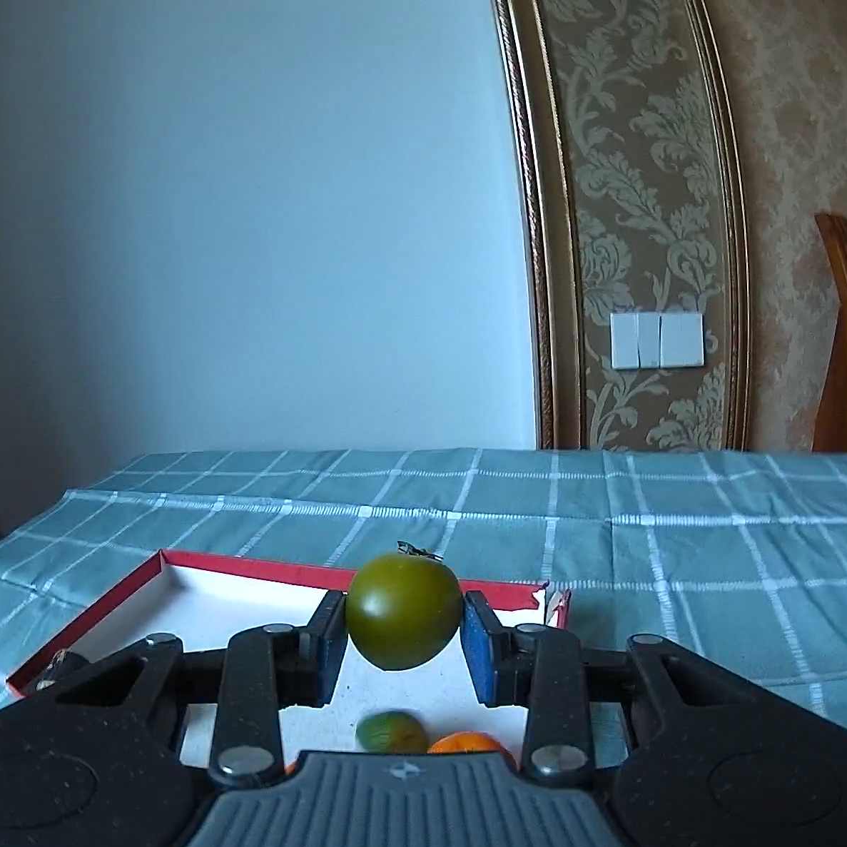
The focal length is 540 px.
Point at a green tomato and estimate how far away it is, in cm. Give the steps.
Position in the image: (404, 611)
Edge pixels: (352, 642), (454, 574)
Span in the image = √((454 − 352)² + (642 − 574)²) = 123 px
Physical span ≈ 3.0 cm
Depth = focal length × physical span / span in the image = 540 × 3.0 / 123 = 13.2 cm
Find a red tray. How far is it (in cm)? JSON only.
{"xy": [267, 568], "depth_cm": 38.1}
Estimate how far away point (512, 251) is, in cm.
79.3
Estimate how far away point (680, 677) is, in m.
0.079
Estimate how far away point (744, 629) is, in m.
0.290
